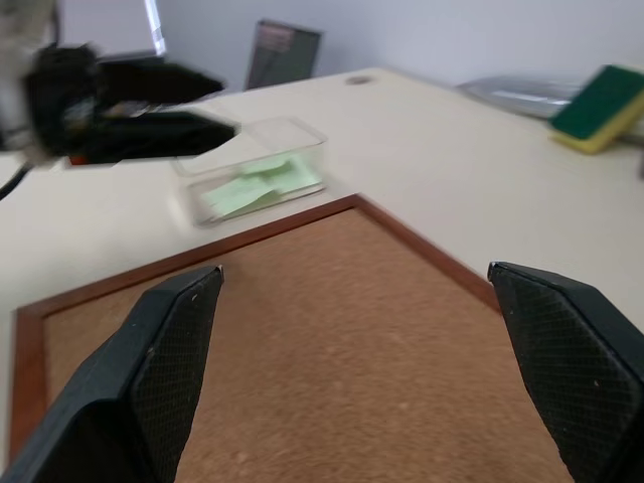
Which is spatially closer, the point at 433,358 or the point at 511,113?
the point at 433,358

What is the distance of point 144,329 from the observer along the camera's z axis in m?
0.067

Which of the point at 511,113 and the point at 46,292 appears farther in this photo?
the point at 511,113

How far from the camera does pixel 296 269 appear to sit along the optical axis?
296 mm

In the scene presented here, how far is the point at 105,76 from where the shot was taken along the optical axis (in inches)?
9.25

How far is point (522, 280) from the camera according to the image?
0.088 meters

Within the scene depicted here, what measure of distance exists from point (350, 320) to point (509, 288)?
0.538ft

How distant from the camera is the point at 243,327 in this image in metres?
0.250

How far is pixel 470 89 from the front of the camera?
2.253 ft

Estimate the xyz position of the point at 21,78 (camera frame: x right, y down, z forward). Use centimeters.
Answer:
(-14.6, -8.1, 19.5)

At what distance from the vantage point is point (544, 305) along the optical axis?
0.079 metres

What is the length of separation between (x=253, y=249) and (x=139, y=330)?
253 millimetres

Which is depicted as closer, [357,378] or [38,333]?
[357,378]

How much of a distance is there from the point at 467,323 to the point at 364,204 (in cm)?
15.4

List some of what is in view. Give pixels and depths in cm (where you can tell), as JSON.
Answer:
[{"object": "clear box", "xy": [292, 137]}, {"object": "green note", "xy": [253, 186], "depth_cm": 41.0}]

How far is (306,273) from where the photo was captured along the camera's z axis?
291mm

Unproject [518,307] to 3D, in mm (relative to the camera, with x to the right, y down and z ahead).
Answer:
(46, 15, 90)

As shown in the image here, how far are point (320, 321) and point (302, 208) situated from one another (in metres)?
0.160
